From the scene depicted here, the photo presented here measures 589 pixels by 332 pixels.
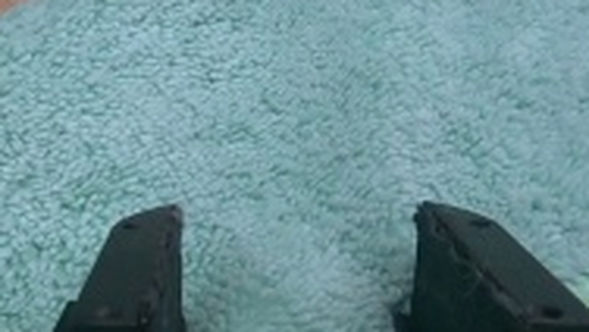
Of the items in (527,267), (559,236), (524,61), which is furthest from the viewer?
(524,61)

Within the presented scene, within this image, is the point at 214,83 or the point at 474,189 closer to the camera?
the point at 474,189

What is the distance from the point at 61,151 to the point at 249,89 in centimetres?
3.5

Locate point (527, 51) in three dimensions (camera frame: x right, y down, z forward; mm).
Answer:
(42, -20, 129)

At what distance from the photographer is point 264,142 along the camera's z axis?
116mm

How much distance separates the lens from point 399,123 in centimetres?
11.7

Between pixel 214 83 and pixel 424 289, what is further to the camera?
pixel 214 83

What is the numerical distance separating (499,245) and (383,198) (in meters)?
0.025

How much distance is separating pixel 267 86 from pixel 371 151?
0.082 feet

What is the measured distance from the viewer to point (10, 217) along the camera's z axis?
10.3cm

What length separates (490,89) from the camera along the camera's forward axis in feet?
0.400

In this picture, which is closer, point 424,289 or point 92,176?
point 424,289

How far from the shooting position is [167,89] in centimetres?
12.7

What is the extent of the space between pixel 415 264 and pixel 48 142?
0.066 meters

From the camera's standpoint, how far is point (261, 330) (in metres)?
0.092

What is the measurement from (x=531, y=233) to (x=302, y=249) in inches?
1.30

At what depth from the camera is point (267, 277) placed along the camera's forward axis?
97 millimetres

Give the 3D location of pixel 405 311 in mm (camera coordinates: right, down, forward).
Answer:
(15, 20, 95)

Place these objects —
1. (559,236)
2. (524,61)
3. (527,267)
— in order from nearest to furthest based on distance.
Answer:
(527,267), (559,236), (524,61)

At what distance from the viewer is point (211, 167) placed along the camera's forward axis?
0.366 feet

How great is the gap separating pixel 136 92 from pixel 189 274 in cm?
4.4

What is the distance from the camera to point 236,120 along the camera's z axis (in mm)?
120

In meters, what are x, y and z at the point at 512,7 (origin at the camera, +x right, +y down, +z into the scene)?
(0.042, -0.030, 0.139)
